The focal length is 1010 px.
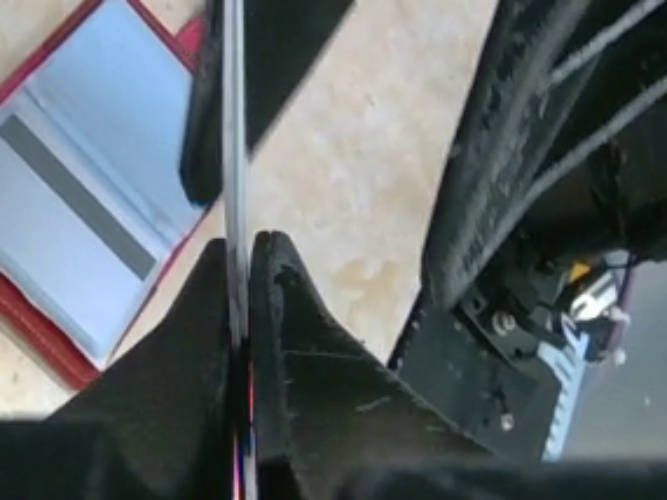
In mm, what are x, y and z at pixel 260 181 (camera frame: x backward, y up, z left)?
(-489, 34, 36)

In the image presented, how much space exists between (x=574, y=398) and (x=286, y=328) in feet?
1.792

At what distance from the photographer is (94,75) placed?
1.375 ft

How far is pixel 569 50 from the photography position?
16.5cm

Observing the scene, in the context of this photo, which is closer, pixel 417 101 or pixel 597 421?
pixel 417 101

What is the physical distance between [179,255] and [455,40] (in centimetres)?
28.6

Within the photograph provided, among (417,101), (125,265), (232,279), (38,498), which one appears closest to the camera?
(38,498)

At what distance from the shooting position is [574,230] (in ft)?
1.925

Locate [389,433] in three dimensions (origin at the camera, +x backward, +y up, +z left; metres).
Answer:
(-0.082, -0.014, -0.004)

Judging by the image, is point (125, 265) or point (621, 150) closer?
point (125, 265)

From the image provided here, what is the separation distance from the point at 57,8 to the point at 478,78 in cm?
31.2

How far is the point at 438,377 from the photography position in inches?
21.41

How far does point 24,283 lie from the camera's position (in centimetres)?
37.6

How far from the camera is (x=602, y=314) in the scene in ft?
2.173

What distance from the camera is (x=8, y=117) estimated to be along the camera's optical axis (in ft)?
1.265

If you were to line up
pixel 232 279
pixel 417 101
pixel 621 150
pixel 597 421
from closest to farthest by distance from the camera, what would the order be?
pixel 232 279 → pixel 621 150 → pixel 417 101 → pixel 597 421

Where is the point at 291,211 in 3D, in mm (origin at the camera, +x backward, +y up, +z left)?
(-500, 20, 22)

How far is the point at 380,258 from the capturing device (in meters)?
0.539

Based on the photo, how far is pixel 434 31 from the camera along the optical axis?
0.630 metres

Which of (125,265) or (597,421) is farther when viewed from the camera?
(597,421)

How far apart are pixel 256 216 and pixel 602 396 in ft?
0.938

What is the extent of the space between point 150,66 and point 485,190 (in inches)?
12.23

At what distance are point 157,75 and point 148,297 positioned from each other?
0.100 m
